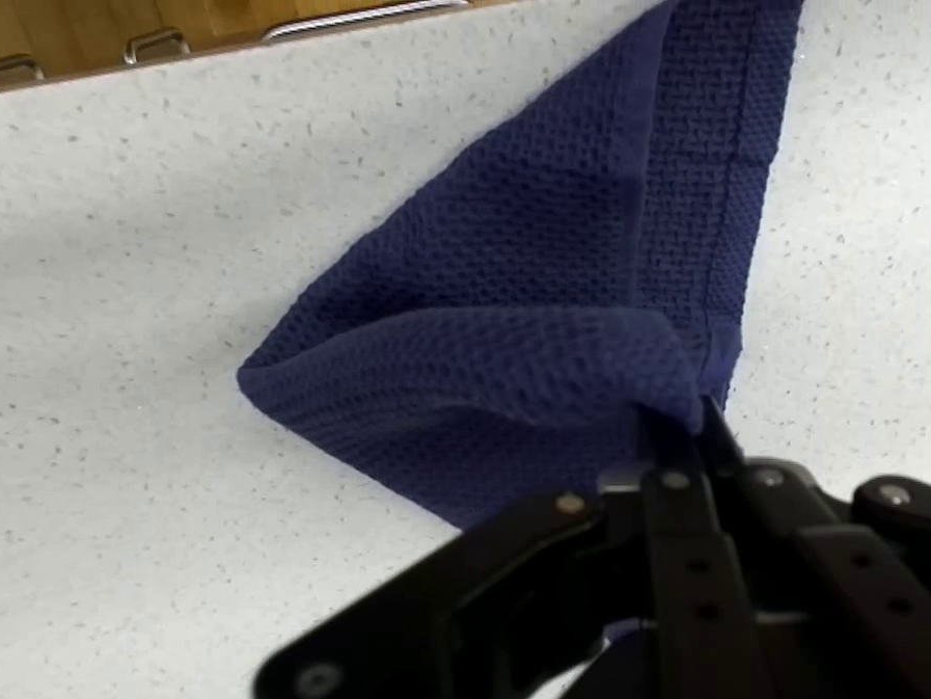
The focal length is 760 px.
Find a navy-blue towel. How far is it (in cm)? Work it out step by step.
Pixel: (476, 284)
Endpoints: (365, 472), (780, 118)
Apparent size = √((780 - 365)² + (472 - 118)²) = 545 px
Actual size ≈ 20.7 cm
Depth = focal length · actual size / apparent size = 760 · 20.7 / 545 = 28.9 cm
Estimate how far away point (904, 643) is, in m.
0.081
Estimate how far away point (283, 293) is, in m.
0.289
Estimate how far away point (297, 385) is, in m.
0.273
